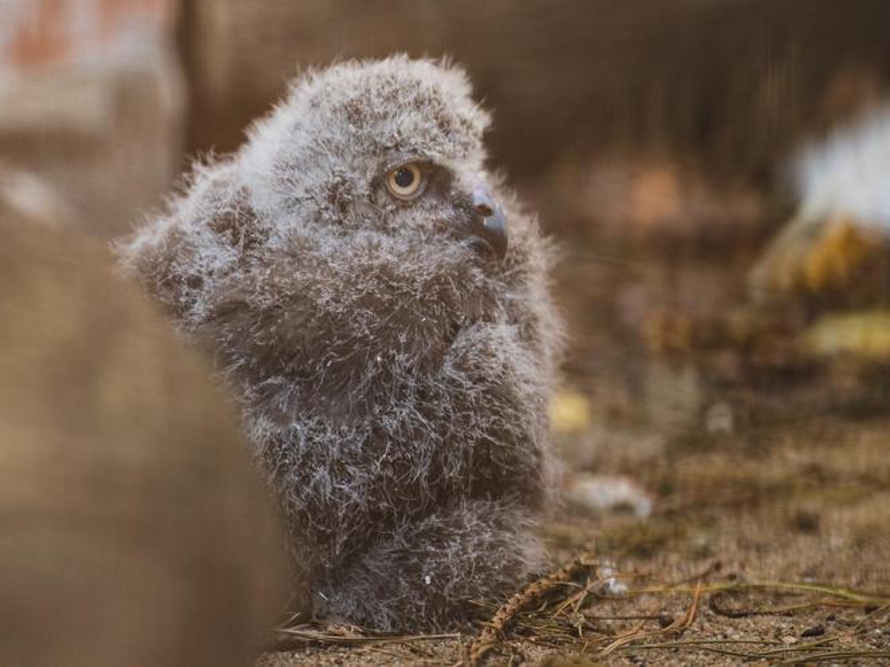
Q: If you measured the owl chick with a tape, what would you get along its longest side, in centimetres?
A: 21.9cm
